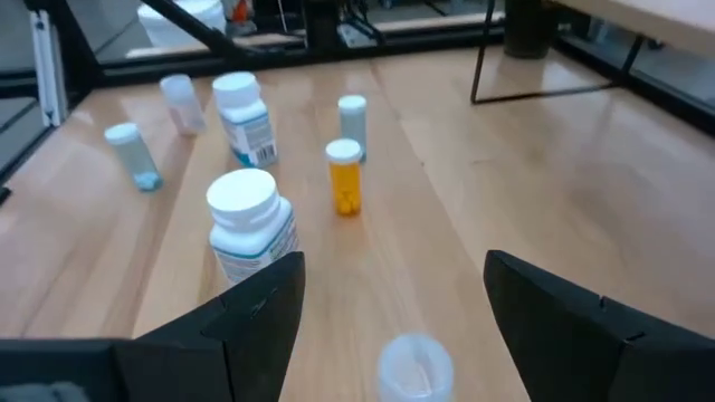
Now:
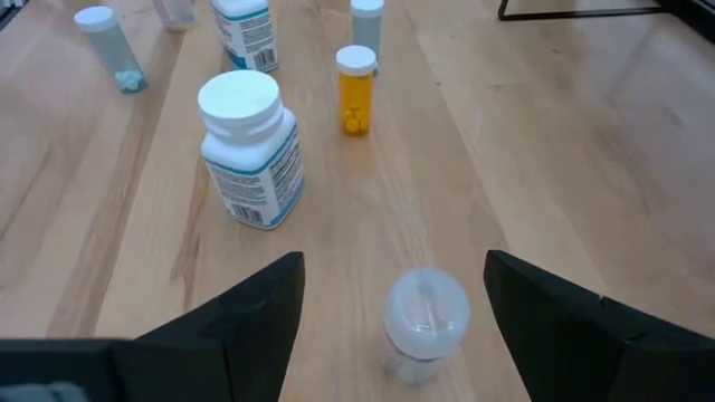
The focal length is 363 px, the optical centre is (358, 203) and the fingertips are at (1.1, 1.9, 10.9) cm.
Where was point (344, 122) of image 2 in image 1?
[337, 204]
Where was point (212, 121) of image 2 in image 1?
[219, 214]
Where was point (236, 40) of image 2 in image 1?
[241, 141]
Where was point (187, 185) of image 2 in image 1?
[196, 272]
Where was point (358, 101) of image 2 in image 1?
[348, 185]
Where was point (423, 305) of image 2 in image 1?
[418, 371]
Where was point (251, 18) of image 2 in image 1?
[253, 122]
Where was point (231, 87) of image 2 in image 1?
[235, 184]
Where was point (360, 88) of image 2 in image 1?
[349, 175]
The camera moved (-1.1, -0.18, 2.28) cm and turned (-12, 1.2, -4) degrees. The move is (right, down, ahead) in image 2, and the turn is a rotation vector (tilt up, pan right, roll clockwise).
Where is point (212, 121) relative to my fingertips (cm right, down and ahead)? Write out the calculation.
In image 1: (219, 214)
Lens distortion: small
Corrected for the turn = (219, 214) rotated by (12, -1.2, 4) degrees = (210, 127)
Disparity in y = 127 - 121 = 6 px, too small to triangulate
Depth by eye ≈ 17.2 cm
Right of the camera = (x - centre x) * depth / focal length = (212 - 358) * 17.2 / 363 = -6.9 cm
Down from the camera = (y - centre y) * depth / focal length = (121 - 203) * 17.2 / 363 = -3.9 cm
From the fingertips = (right, down, depth) - fingertips = (-6.9, -3.9, 17.2) - (1.1, 1.9, 10.9) = (-8.0, -5.8, 6.3) cm
If I closed now, would that point be between the fingertips? no
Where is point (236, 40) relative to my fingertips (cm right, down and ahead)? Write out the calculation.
In image 1: (241, 141)
Lens distortion: small
Corrected for the turn = (241, 141) rotated by (12, -1.2, 4) degrees = (232, 49)
Disparity in y = 49 - 40 = 9 px, too small to triangulate
Depth by eye ≈ 29.8 cm
Right of the camera = (x - centre x) * depth / focal length = (236 - 358) * 29.8 / 363 = -10.0 cm
Down from the camera = (y - centre y) * depth / focal length = (40 - 203) * 29.8 / 363 = -13.4 cm
From the fingertips = (right, down, depth) - fingertips = (-10.0, -13.4, 29.8) - (1.1, 1.9, 10.9) = (-11.1, -15.3, 18.9) cm
If I closed now, would that point be between the fingertips? no
